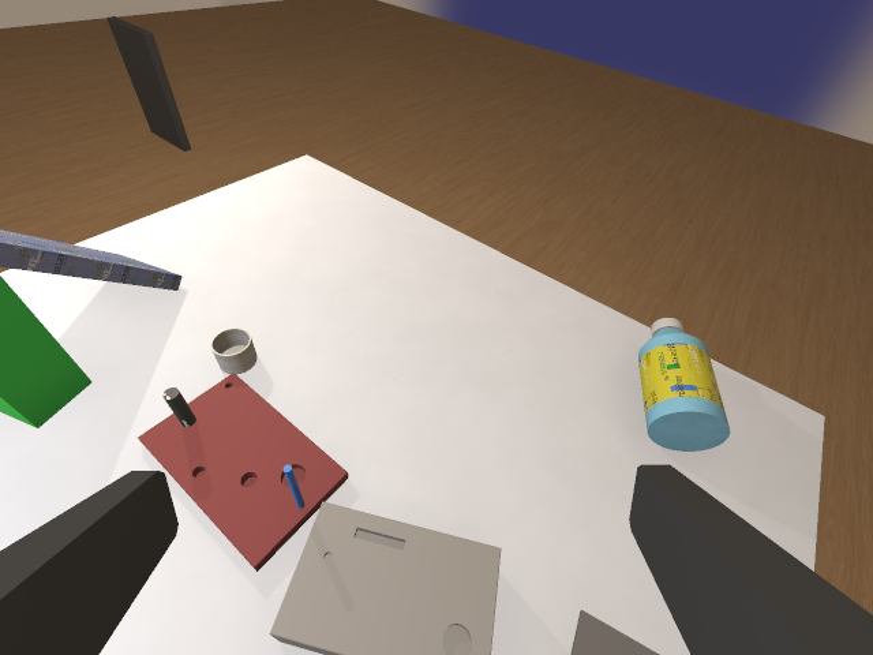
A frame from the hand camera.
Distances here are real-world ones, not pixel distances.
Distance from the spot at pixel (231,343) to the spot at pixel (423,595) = 28 centimetres
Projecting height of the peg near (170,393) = 4 centimetres
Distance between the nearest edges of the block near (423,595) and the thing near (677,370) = 18 centimetres
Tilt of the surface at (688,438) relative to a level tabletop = 90°
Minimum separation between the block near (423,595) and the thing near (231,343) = 16 centimetres
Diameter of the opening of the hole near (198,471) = 1 centimetre
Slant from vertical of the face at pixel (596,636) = 90°
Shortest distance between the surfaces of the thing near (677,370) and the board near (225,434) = 26 centimetres
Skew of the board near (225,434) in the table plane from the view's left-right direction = 38°
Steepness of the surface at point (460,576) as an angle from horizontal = 0°
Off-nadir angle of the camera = 43°
